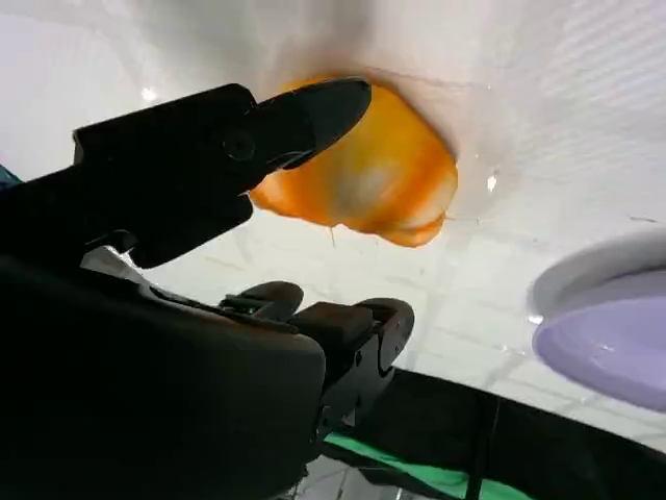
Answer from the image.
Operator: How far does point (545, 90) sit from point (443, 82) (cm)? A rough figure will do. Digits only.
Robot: 3
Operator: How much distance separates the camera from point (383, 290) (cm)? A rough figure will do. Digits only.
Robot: 33
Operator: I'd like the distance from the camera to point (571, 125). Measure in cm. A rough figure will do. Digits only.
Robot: 15
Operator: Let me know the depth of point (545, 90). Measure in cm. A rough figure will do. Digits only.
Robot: 14
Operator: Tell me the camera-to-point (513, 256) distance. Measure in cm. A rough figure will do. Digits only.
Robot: 23
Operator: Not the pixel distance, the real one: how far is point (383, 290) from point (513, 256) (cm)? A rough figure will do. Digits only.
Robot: 12
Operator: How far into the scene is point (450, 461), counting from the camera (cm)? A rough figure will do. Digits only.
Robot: 70
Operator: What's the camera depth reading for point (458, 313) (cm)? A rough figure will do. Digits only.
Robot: 32
